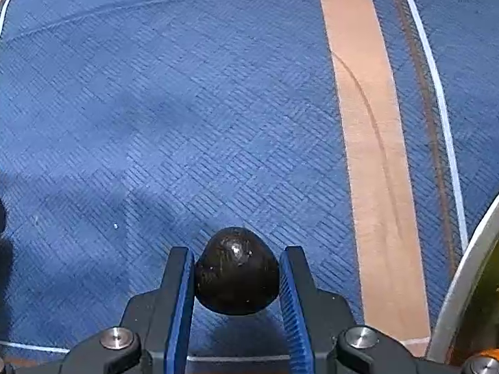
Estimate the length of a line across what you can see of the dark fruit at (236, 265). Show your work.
Physical size ~ 2.7 cm
Edges: (236, 227), (236, 315)
Apparent size = 315 - 227 = 88 px
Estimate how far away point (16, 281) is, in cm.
17.2
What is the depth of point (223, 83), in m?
0.187
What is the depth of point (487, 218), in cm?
12.1
